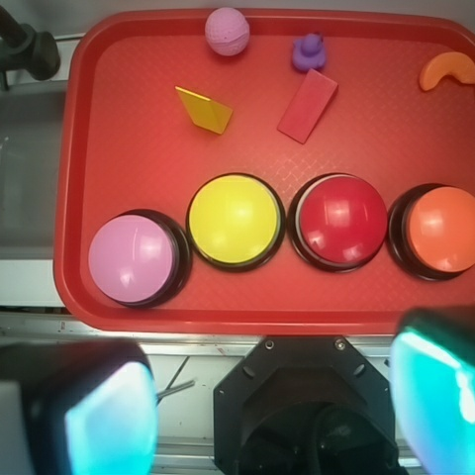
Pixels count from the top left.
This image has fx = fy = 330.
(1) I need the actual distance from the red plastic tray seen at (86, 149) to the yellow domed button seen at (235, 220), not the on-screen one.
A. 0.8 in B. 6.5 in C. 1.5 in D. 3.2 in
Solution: B.
